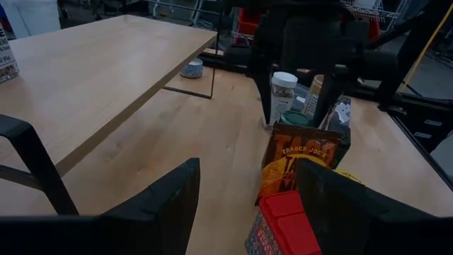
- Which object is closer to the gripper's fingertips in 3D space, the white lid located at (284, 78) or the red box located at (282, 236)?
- The red box
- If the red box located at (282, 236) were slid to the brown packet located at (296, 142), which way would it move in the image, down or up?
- Up
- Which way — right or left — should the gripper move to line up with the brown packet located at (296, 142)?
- Right
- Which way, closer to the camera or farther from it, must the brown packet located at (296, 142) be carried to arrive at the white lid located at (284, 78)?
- Farther
